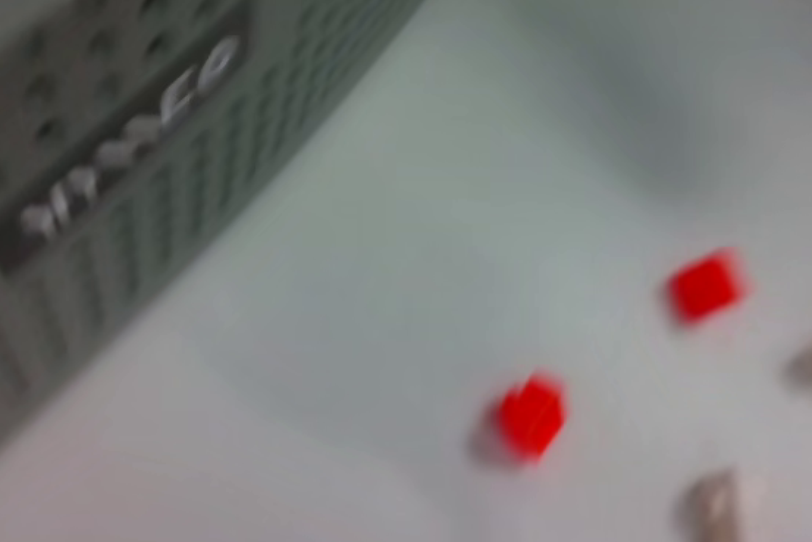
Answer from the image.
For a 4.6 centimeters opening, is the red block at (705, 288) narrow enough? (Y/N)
Y

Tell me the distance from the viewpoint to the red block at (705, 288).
Approximately 274 millimeters

